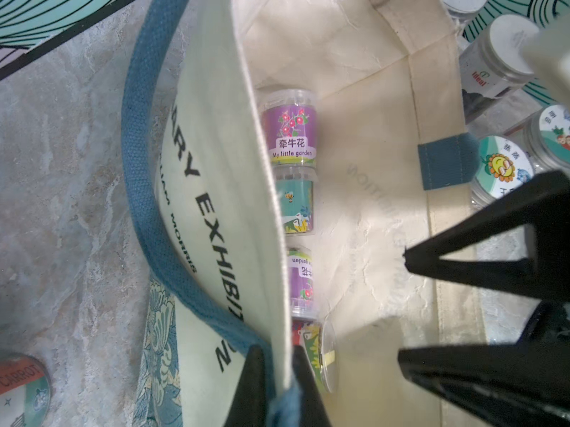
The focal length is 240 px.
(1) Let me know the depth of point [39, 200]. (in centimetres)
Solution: It's 26.8cm away.
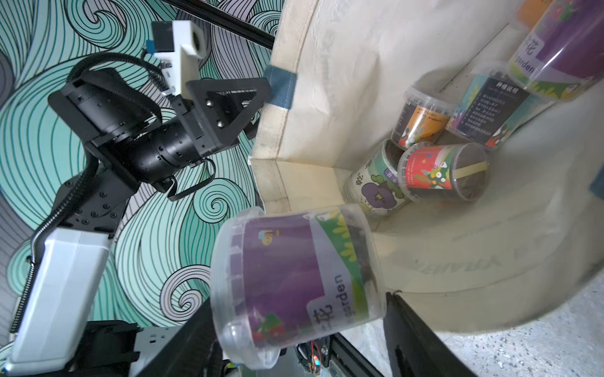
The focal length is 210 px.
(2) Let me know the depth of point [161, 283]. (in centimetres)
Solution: It's 64.7cm away.
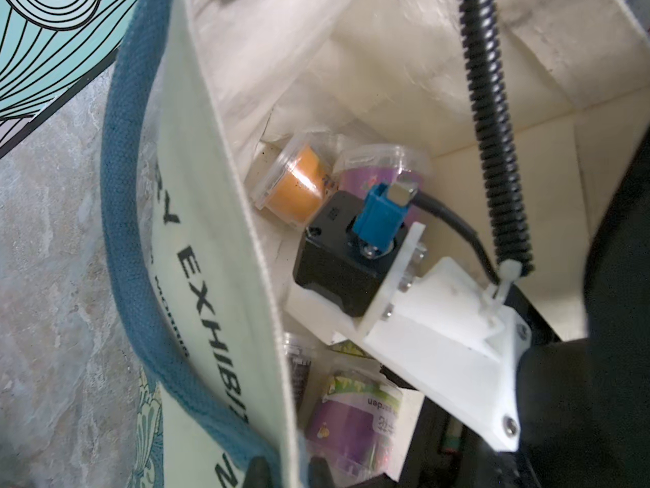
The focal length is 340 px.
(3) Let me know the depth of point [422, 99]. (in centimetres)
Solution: It's 23.2cm away.
